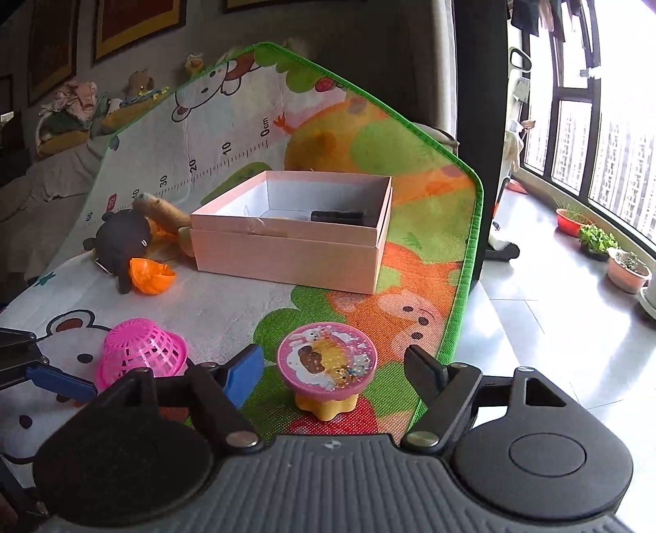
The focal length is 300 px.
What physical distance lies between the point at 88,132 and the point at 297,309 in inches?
68.39

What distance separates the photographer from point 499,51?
72.9 centimetres

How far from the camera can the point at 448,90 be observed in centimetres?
64.2

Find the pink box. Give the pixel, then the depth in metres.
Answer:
(295, 242), 0.269 metres

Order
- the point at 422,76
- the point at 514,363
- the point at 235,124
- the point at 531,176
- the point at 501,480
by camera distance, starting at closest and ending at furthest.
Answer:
the point at 501,480, the point at 235,124, the point at 422,76, the point at 514,363, the point at 531,176

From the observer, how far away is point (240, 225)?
10.91 inches

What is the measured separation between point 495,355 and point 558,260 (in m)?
1.060

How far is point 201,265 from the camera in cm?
31.4

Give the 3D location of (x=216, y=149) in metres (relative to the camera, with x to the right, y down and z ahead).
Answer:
(-0.256, -0.281, 0.606)

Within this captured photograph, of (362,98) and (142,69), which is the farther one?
(142,69)

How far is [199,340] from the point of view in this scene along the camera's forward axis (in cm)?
23.1

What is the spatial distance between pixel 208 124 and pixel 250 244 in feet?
1.641

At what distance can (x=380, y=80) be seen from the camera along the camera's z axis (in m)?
0.941

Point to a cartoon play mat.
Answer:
(254,299)

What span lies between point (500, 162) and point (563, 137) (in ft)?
7.159

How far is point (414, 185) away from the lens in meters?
0.446

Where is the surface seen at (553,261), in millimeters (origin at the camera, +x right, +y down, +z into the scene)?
(1295, -87, 1445)

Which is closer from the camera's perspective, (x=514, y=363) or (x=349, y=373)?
(x=349, y=373)

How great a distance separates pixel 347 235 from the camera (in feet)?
0.842

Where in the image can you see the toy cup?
(327, 369)
